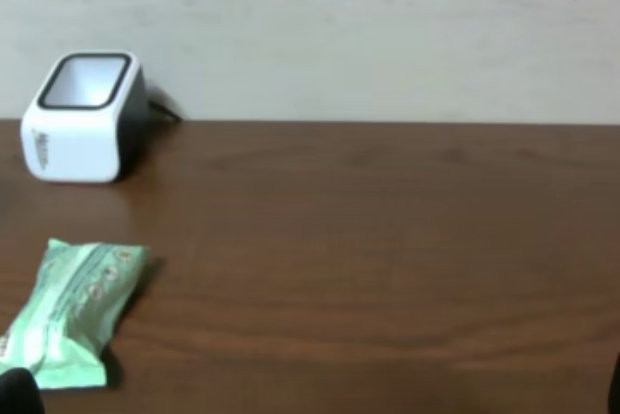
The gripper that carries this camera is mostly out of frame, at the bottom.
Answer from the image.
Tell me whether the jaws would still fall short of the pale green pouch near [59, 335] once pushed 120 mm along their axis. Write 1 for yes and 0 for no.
1

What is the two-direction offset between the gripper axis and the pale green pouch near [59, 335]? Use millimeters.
left 130 and down 108

